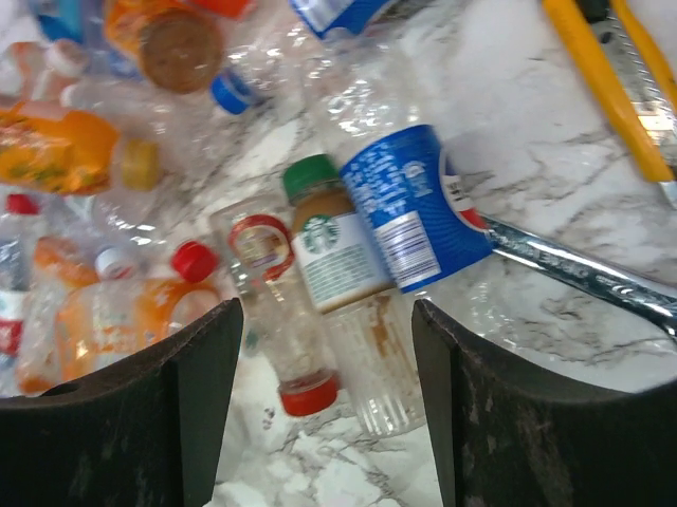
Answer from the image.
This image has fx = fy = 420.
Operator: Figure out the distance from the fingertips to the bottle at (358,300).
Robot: 8.8 cm
